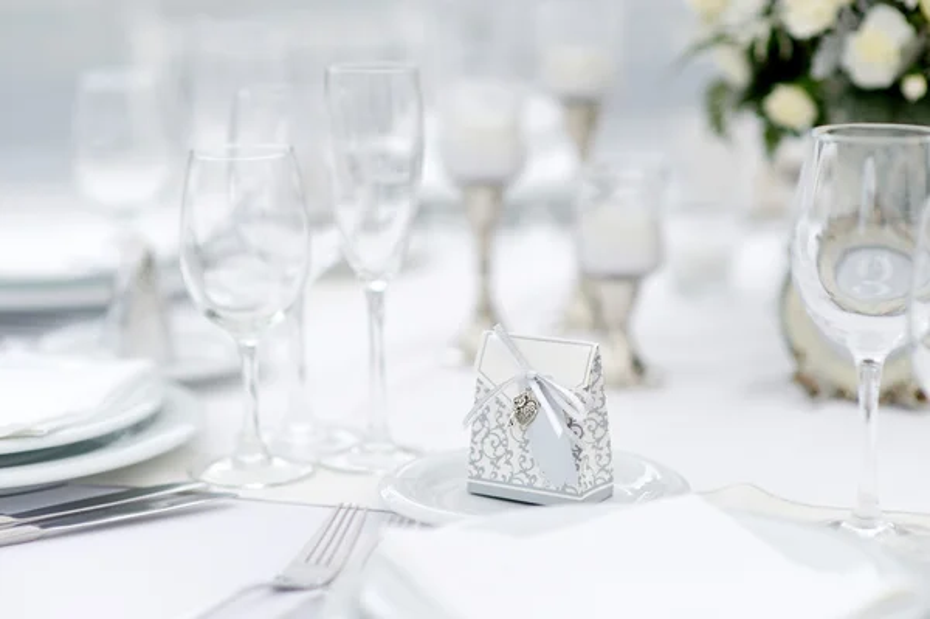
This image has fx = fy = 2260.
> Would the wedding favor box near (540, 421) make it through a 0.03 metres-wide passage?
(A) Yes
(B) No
B
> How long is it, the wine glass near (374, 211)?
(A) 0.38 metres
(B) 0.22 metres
B
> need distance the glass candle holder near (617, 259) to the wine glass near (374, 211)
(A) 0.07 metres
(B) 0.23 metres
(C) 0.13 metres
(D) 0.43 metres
B
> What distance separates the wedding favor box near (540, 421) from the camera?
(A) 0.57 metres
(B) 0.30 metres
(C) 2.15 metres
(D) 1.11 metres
D
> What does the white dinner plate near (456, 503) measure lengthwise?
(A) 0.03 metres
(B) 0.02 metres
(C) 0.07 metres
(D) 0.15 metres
D
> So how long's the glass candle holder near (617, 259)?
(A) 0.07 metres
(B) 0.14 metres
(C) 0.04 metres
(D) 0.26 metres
B
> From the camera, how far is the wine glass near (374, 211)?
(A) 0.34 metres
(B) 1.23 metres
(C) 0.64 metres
B
